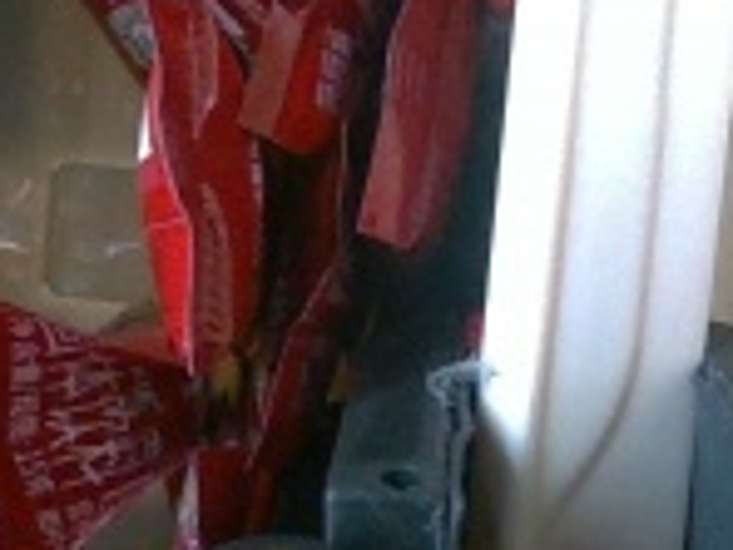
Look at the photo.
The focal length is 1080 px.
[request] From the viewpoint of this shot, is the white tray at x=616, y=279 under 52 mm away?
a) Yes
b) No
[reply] b) No
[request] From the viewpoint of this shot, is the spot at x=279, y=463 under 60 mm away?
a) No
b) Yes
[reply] a) No
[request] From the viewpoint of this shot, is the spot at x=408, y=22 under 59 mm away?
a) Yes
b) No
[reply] b) No
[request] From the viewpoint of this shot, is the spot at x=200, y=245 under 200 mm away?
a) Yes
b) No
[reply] a) Yes
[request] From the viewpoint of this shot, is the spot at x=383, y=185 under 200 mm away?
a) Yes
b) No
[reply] a) Yes
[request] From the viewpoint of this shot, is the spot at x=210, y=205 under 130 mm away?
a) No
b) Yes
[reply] b) Yes
